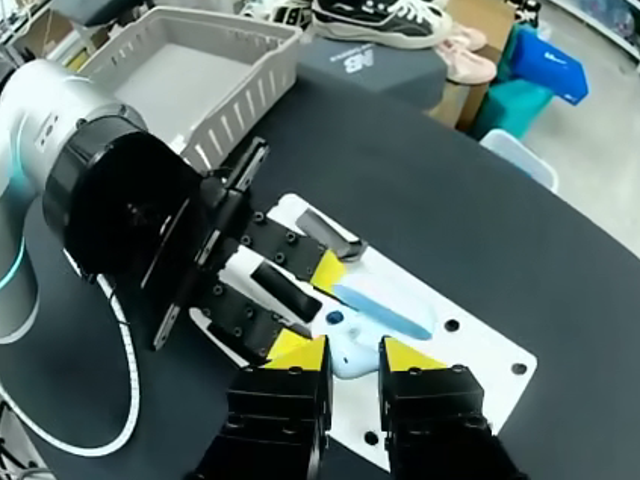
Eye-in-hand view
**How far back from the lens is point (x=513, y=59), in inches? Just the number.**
35.4

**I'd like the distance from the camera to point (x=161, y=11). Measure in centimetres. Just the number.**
39.8

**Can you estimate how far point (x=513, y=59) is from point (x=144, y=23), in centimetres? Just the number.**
119.4

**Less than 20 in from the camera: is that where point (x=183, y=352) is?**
Yes

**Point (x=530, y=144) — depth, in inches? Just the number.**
46.4

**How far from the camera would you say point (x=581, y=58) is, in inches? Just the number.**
55.1

